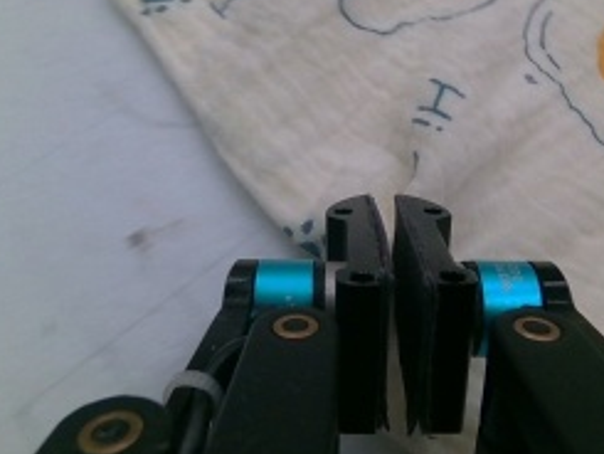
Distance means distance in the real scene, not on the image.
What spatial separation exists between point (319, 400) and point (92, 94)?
130mm

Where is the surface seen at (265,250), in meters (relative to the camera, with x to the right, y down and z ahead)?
(-0.007, 0.005, 0.111)

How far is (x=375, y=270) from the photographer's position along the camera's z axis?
8.0cm

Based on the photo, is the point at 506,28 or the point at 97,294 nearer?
the point at 97,294

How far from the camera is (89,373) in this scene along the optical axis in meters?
0.119

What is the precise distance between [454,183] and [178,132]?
0.249 feet

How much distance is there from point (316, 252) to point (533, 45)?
0.302ft

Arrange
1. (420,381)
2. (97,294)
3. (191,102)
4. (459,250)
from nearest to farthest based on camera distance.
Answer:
(420,381) → (459,250) → (97,294) → (191,102)

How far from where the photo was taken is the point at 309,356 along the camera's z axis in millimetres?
66

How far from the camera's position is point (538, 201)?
0.406 feet

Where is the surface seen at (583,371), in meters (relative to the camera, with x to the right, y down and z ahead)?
(0.033, 0.017, 0.062)

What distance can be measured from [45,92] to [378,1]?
102 mm

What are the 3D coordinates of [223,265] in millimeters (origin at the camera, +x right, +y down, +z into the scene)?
(-18, 9, 127)

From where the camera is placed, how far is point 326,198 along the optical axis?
11.4 cm

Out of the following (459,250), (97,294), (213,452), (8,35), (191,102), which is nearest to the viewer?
(213,452)

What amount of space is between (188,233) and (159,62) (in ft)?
0.195

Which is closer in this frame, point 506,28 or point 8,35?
point 506,28

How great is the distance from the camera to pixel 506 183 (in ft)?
0.416

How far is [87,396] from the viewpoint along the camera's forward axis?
0.116m

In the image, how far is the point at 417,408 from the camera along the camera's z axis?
83 mm

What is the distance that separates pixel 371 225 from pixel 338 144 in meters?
0.038

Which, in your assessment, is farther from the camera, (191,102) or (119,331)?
(191,102)

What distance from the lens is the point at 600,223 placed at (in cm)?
12.0
